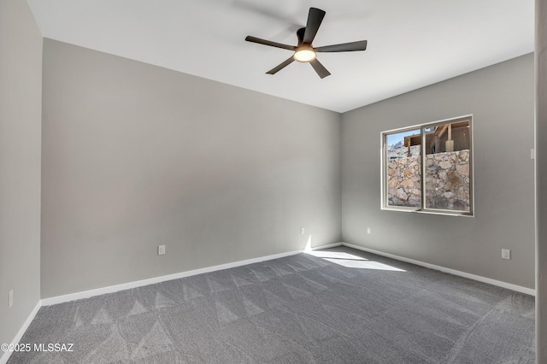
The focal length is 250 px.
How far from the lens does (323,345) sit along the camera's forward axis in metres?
1.90

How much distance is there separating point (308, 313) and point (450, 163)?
2.99 m

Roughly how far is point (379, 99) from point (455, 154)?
1.52 meters

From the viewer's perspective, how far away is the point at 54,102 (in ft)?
8.31

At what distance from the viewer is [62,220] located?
2557 millimetres

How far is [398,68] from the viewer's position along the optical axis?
319 cm

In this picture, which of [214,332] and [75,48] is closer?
[214,332]

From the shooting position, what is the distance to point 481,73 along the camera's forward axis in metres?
3.19

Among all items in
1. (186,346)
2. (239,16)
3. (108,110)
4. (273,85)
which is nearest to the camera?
(186,346)

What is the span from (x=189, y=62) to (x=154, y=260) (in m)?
2.49

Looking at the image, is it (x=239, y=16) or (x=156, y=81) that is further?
(x=156, y=81)

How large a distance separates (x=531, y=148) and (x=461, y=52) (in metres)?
1.34

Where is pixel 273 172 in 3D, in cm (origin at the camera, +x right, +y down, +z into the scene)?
(1, -17, 418)

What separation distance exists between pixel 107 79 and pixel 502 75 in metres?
4.70

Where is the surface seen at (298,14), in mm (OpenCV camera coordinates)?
(227, -1504, 2227)

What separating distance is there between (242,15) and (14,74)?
1839 millimetres

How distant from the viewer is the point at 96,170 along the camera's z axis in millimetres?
2740

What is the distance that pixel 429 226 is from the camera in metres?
3.72

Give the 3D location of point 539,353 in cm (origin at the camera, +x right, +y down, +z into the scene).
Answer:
(68, 44, 63)

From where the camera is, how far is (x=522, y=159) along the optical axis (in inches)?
113

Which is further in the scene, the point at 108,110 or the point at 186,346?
the point at 108,110

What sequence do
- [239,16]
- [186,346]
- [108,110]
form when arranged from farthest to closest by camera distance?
[108,110]
[239,16]
[186,346]

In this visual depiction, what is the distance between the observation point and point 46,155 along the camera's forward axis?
8.17ft
